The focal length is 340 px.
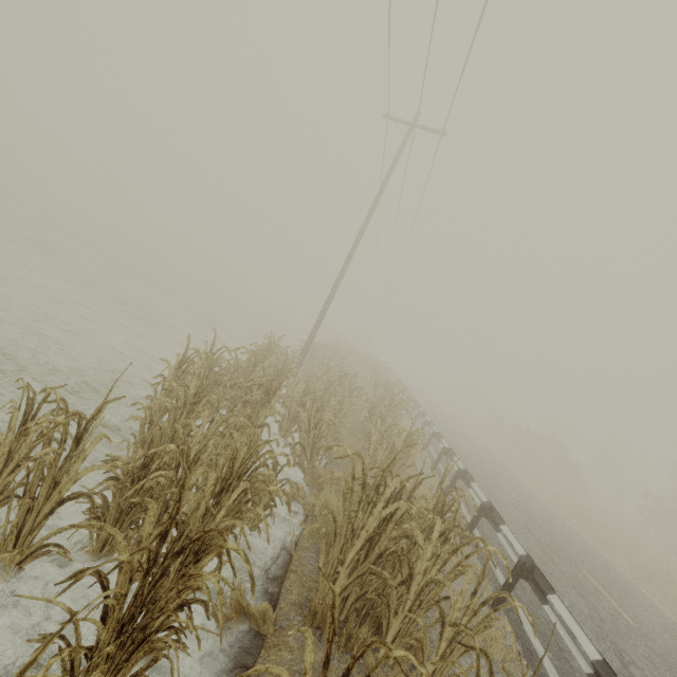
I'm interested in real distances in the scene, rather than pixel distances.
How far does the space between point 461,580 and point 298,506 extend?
10.1 feet

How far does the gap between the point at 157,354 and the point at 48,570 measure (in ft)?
23.0

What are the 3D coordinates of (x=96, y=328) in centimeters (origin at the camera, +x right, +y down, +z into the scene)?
(-643, -27, 901)

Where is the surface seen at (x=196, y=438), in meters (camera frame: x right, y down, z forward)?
(-1.90, 1.34, 4.52)

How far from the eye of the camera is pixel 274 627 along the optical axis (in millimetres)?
3412

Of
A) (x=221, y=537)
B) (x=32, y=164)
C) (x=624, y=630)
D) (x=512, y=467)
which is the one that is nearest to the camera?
(x=221, y=537)

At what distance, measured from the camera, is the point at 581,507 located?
800 inches

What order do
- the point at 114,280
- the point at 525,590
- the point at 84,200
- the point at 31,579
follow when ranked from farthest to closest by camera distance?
the point at 84,200 → the point at 114,280 → the point at 525,590 → the point at 31,579

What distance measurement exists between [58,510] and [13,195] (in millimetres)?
30078

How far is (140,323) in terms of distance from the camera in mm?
11359

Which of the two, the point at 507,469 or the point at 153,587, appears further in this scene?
the point at 507,469

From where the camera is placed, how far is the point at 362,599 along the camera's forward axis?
3.61 metres

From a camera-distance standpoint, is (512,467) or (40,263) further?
(512,467)

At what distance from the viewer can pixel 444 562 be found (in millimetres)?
3453

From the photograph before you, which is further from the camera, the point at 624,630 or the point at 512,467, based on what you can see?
the point at 512,467

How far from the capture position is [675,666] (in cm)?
644

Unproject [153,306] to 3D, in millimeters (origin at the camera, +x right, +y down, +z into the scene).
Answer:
(-7894, -1380, 14477)

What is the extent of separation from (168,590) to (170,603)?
83 millimetres

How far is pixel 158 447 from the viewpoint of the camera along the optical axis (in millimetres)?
2705

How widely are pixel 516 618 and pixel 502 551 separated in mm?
2320

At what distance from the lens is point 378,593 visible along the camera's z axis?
351 centimetres

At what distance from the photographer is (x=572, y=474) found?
1106 inches
